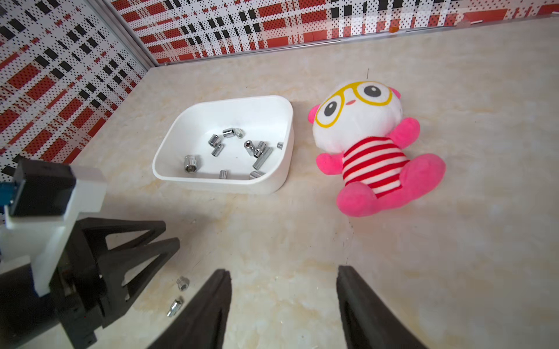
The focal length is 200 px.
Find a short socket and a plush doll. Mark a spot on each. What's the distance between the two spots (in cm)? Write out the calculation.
Short socket: pixel (191, 167), depth ≈ 38.4 cm
Plush doll: pixel (362, 131), depth ≈ 24.5 cm
Offset across the image ≈ 28.0 cm
Depth offset = 38.4 - 24.5 = 13.9 cm
Total distance = sqrt(offset across the image^2 + depth offset^2) = sqrt(28.0^2 + 13.9^2) = 31.3 cm
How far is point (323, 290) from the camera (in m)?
0.240
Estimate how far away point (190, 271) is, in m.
0.294
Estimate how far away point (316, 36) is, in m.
0.553
